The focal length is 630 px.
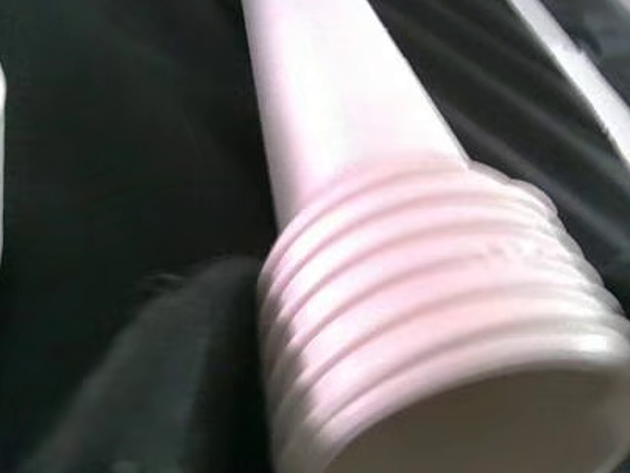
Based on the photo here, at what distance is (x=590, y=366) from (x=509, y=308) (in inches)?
0.44

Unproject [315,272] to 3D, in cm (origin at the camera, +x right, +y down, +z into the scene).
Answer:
(0.0, 0.4, 7.7)

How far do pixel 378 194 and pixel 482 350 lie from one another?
0.087 ft

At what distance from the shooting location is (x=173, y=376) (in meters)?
0.07

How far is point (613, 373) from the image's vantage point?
0.07 m

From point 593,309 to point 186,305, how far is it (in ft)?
0.16

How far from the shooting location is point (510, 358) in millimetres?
62

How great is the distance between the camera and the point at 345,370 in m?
0.07

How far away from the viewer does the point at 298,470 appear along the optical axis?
68 mm

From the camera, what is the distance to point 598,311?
0.07m

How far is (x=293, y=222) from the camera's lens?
0.290 ft

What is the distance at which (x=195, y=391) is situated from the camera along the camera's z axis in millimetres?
68

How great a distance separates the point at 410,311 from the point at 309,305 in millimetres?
14

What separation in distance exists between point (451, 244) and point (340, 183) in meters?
0.02

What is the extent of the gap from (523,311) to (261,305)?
0.04 m

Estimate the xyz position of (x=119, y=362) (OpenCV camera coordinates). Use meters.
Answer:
(-0.020, 0.013, 0.069)

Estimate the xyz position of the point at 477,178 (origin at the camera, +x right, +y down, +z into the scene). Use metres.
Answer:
(0.023, -0.008, 0.087)

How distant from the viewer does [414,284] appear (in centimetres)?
6.9
